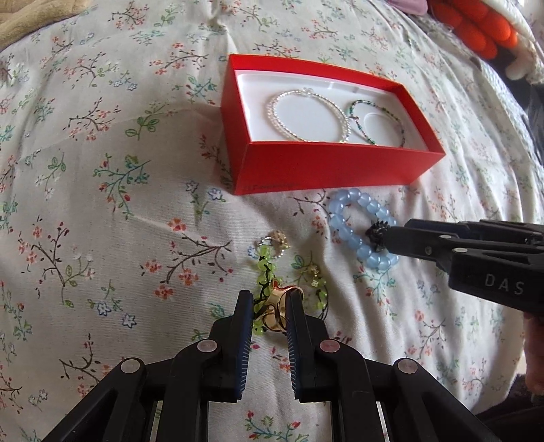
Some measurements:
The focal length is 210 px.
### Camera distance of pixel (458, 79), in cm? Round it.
around 35cm

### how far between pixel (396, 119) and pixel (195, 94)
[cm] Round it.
around 19cm

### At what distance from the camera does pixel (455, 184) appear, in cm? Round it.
around 25cm

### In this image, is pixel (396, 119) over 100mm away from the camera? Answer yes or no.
yes

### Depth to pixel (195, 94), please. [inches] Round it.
around 8in

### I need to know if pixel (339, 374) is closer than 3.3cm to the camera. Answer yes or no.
no

